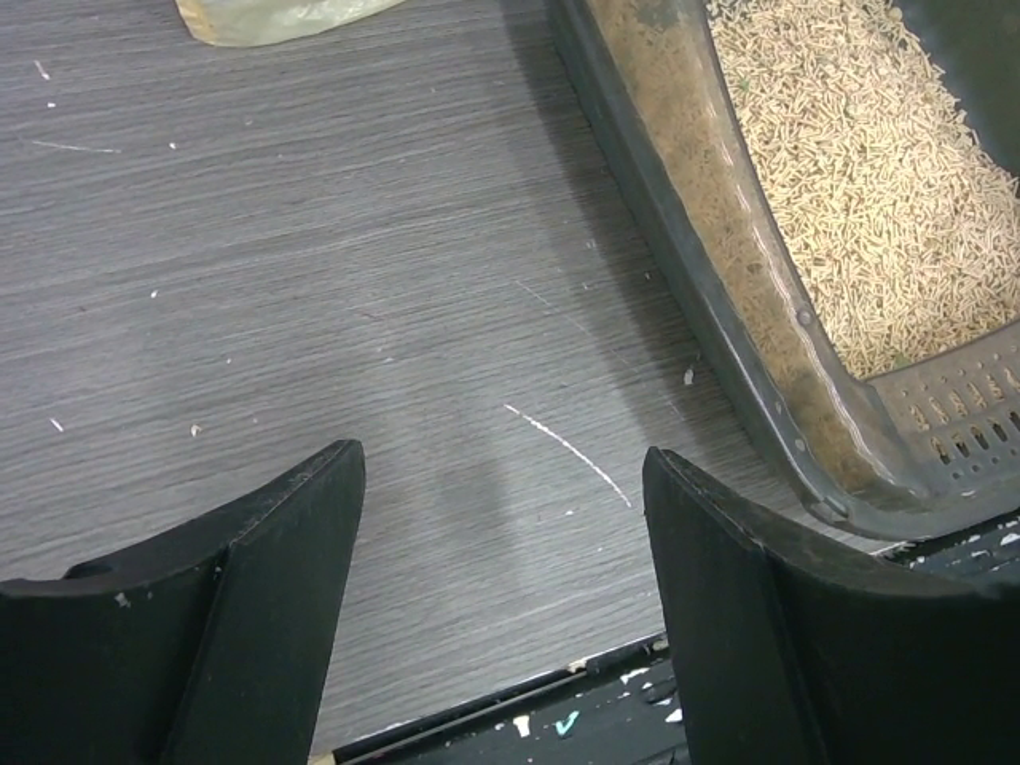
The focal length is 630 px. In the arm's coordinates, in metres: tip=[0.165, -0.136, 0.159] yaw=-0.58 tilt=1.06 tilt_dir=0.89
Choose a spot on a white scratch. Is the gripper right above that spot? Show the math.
White scratch: at (507, 407)
Spot straight below the gripper: (448, 474)
Error right in the image ≈ 0.027 m
Error up in the image ≈ 0.032 m
Image right, in the arm's axes = (cos(yaw), sin(yaw)) = (cos(-0.58), sin(-0.58)) = (0.836, -0.548)
Image up, in the arm's axes = (-sin(yaw), cos(yaw)) = (0.548, 0.836)
Move = error right · image right + error up · image up = 0.027 · (0.836, -0.548) + 0.032 · (0.548, 0.836) = (0.040, 0.012) m
Goal = tip + move = (0.165, -0.136) + (0.040, 0.012) = (0.205, -0.124) m
Length of the move = √(0.040² + 0.012²) = 0.042 m
Lined up (within 0.02 m)? 0.042 ≥ 0.02, so no
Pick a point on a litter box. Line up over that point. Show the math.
Litter box: at (904, 453)
Spot straight below the gripper: (448, 474)
Error right in the image ≈ 0.169 m
Error up in the image ≈ 0.008 m
Image right, in the arm's axes = (cos(yaw), sin(yaw)) = (cos(-0.58), sin(-0.58)) = (0.836, -0.548)
Image up, in the arm's axes = (-sin(yaw), cos(yaw)) = (0.548, 0.836)
Move = error right · image right + error up · image up = 0.169 · (0.836, -0.548) + 0.008 · (0.548, 0.836) = (0.146, -0.086) m
Goal = tip + move = (0.165, -0.136) + (0.146, -0.086) = (0.311, -0.222) m
Length of the move = √(0.146² + (-0.086)²) = 0.169 m
Lined up already (within 0.02 m)? 0.169 ≥ 0.02, so no
